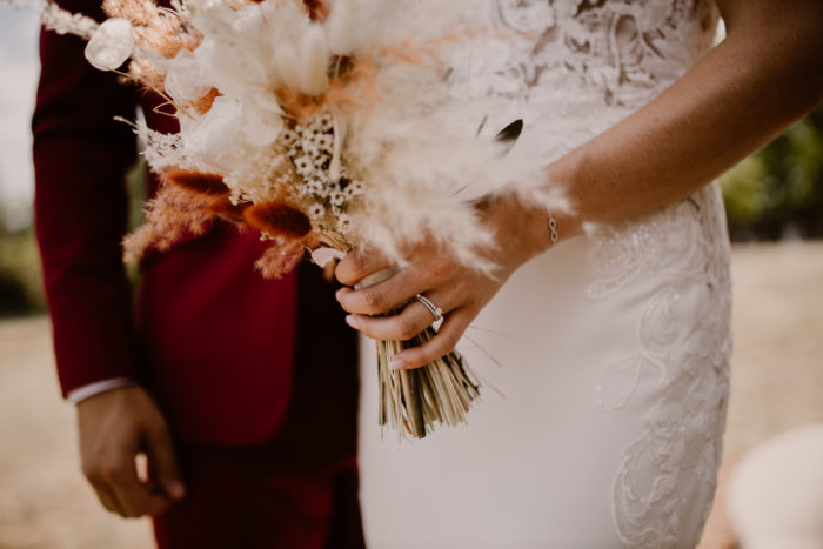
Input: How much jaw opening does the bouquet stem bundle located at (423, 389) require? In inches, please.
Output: The bouquet stem bundle located at (423, 389): about 3.0 inches.
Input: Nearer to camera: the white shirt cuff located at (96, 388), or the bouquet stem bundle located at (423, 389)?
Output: The bouquet stem bundle is nearer.
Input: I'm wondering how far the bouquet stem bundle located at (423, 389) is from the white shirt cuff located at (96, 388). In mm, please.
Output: I'd say 329 millimeters.
